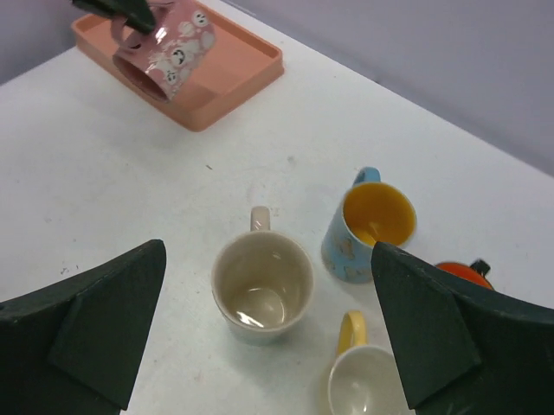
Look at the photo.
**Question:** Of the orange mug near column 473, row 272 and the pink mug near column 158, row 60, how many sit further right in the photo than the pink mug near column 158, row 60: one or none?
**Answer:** one

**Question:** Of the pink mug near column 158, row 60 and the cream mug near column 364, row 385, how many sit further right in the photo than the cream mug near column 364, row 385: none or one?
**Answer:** none

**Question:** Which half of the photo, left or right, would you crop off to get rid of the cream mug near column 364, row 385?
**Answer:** right

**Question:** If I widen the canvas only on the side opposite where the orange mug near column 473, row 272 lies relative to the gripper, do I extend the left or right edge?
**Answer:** left

